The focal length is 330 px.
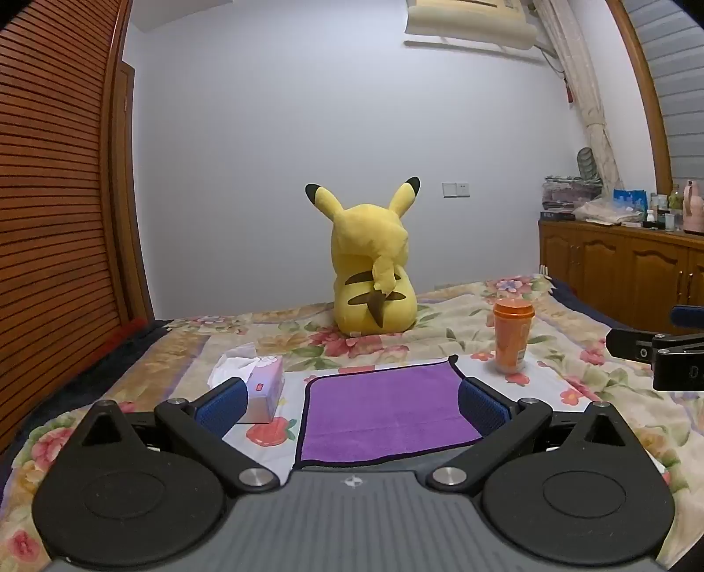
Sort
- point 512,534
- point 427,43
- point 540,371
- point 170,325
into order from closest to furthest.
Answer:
1. point 512,534
2. point 540,371
3. point 170,325
4. point 427,43

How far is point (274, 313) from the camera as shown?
1.166 metres

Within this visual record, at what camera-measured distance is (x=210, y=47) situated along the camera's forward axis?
57.70 inches

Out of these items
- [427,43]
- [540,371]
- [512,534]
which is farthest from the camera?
[427,43]

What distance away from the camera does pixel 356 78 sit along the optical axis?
63.81 inches

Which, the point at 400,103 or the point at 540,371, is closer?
the point at 540,371

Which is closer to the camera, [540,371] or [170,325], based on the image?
[540,371]

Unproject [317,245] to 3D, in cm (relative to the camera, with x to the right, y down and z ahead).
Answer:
(-22.7, -34.1, 186.7)

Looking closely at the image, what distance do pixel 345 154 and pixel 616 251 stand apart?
1558 mm

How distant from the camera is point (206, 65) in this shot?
1501 mm

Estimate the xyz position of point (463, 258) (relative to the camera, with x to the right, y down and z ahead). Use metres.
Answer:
(0.665, -0.285, 1.949)

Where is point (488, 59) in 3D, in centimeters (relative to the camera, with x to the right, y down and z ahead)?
(88.3, -164.0, 160.5)

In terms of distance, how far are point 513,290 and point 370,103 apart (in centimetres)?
135.5

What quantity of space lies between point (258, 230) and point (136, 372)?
130.4cm

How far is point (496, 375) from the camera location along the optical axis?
1.920 ft

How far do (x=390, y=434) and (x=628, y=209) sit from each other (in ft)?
5.767

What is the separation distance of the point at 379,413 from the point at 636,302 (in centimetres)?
142.8

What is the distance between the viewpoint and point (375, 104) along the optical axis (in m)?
1.675

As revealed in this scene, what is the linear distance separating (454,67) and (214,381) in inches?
85.53

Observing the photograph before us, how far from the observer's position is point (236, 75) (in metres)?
1.547

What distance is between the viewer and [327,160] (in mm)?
1747

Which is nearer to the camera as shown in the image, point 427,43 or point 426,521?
point 426,521

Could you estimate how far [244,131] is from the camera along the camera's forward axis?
5.422 ft
